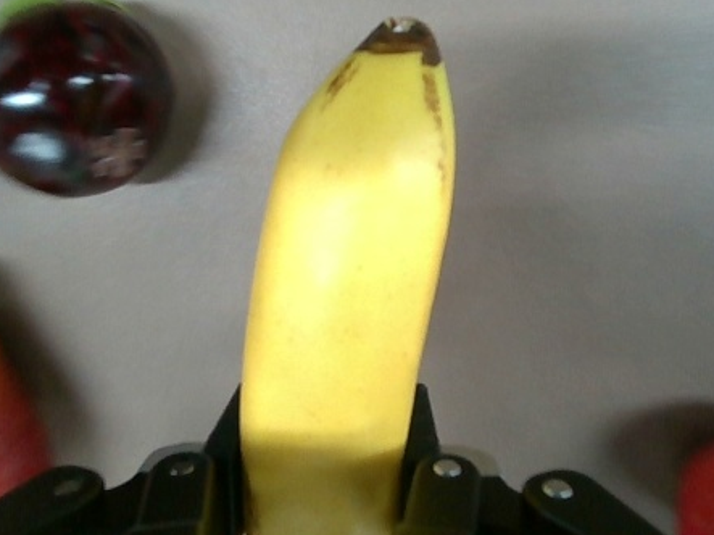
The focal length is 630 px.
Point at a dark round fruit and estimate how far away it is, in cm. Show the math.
Location: (68, 99)
Edge pixels: (16, 179), (123, 13)
Apparent size = √((123 - 16)² + (179 - 13)²) = 197 px
Actual size ≈ 5.9 cm
Depth = focal length · actual size / apparent size = 630 · 5.9 / 197 = 18.9 cm
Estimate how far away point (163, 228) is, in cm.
23.3
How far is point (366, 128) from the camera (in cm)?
11.0
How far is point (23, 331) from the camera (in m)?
0.24
